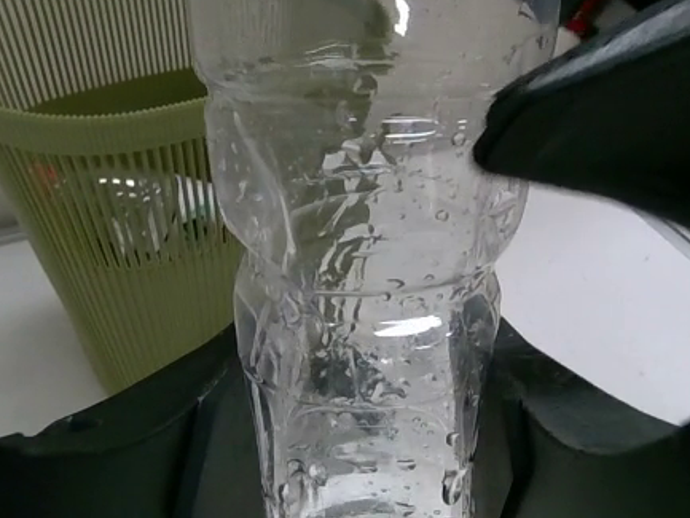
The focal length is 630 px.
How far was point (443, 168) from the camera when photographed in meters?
0.090

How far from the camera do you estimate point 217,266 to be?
0.389 meters

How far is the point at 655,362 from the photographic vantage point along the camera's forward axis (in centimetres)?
57.0

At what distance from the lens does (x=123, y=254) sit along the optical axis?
1.169 ft

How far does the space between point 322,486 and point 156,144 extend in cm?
23.2

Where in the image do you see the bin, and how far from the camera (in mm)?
(29, 117), 280 mm

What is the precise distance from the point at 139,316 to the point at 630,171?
1.140 ft

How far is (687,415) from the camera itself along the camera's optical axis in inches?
20.75

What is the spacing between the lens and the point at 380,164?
0.287 feet

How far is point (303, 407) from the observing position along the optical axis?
102 mm

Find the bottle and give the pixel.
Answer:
[372,276]

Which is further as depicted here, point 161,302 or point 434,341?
point 161,302

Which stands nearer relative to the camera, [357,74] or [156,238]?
[357,74]

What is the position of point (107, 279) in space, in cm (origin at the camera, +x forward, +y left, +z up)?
(37.2, 13.6, -1.2)

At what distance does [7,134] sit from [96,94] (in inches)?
9.05

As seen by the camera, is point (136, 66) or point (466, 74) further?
point (136, 66)

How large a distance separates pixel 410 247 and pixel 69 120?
0.238 meters

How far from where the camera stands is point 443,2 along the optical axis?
3.32 inches

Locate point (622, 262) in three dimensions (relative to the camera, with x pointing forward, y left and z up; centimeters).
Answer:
(67.3, -31.0, -0.4)
